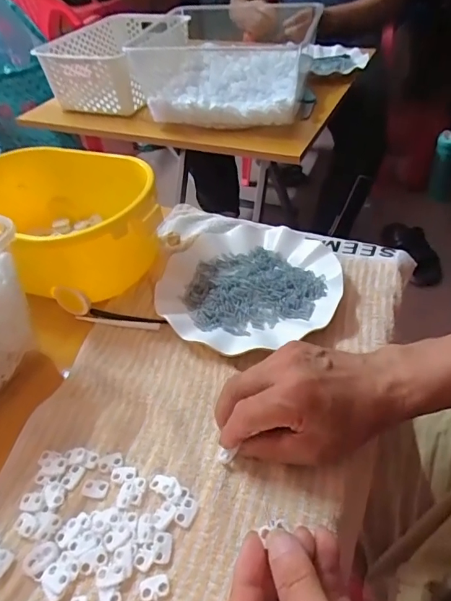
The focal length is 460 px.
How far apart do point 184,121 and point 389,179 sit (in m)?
0.930

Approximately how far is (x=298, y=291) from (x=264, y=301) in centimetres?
3.5

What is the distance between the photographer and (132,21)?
1.024 meters

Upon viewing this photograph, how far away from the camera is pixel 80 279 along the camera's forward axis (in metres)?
0.460

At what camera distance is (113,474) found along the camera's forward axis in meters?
0.358

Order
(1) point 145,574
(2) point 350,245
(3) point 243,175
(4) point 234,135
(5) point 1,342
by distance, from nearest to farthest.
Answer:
(1) point 145,574, (5) point 1,342, (2) point 350,245, (4) point 234,135, (3) point 243,175

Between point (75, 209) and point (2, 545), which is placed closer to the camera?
point (2, 545)

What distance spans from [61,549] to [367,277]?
361 mm

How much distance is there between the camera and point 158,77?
34.11 inches

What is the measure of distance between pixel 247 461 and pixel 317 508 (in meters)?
0.060

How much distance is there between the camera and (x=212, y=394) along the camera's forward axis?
0.405 meters

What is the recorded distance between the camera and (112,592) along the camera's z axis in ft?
0.991

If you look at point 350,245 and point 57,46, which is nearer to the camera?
point 350,245

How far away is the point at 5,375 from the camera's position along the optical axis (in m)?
0.418

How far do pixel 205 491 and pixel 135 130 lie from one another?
2.228 ft

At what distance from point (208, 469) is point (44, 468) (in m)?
0.126

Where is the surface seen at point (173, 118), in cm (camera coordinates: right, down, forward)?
(-9.1, -32.2, 80.2)

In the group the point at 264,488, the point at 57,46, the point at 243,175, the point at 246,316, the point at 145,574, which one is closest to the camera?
the point at 145,574

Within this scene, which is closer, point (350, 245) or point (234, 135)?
point (350, 245)

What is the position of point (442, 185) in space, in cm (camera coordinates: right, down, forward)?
(64.4, -34.2, 132.1)

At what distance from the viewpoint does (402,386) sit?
33.3 centimetres

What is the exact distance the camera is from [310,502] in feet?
1.073

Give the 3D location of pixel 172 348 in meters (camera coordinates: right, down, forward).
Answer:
(-0.050, 0.045, 0.441)
